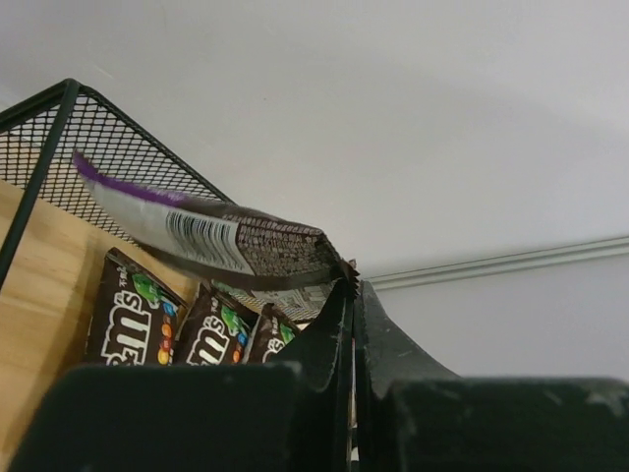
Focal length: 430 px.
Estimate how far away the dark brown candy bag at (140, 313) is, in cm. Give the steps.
True size ≈ 4.8 cm
Edge pixels: (95, 303), (176, 321)
Size in pixels = √((176 − 95)² + (321 − 303)²) = 83 px
Depth = focal length × true size / size in pixels = 430 × 4.8 / 83 = 24.9 cm
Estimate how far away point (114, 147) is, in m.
0.188
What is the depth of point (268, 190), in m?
0.559
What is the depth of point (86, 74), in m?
0.346
